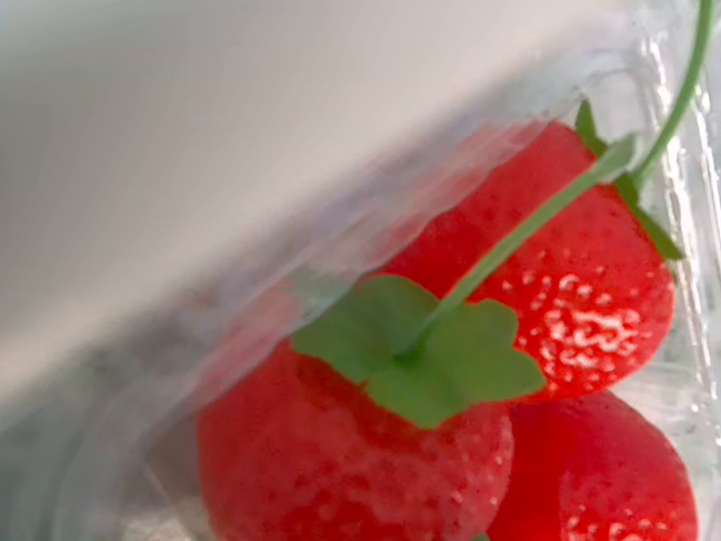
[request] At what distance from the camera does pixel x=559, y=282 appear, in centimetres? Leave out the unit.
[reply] 10.7
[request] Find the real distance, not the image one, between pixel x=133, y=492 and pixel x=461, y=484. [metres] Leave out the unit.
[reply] 0.046
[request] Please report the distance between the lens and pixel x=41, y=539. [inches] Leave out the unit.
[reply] 3.8
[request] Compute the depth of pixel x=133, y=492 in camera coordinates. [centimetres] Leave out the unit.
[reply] 10.4
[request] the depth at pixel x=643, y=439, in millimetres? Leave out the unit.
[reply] 122
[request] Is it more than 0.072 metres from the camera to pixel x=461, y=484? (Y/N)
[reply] Y
